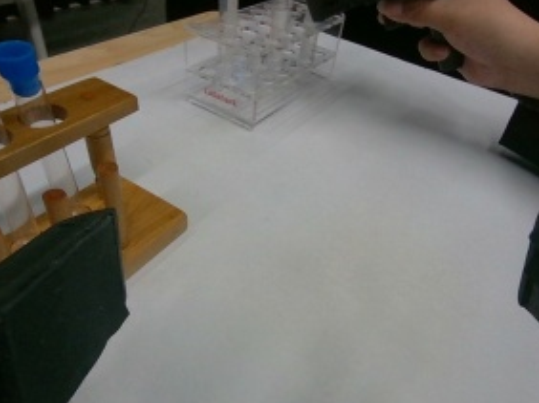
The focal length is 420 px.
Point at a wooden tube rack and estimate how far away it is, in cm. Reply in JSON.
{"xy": [90, 104], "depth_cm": 21.8}
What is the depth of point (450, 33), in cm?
33.2
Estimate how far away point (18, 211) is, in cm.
21.2
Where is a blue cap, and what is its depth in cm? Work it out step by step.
Location: (14, 52)
Opposite edges: (2, 74), (36, 62)
Span in pixels = √((36 − 2)² + (74 − 62)²) = 36 px
Physical span ≈ 1.4 cm
Distance = focal length × physical span ÷ span in pixels = 420 × 1.4 ÷ 36 = 16.3 cm
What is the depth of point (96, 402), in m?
0.191
